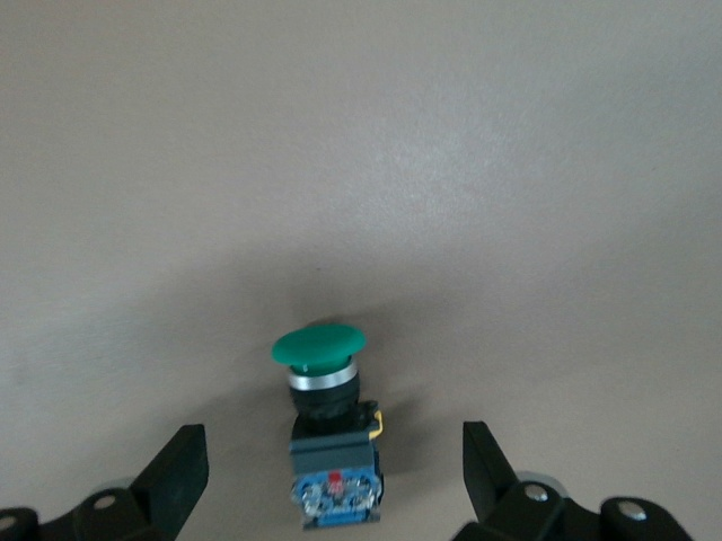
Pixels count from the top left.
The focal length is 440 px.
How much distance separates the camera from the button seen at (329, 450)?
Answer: 18.6cm
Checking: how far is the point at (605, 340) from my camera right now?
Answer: 20.6cm
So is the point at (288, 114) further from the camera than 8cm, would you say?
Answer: yes
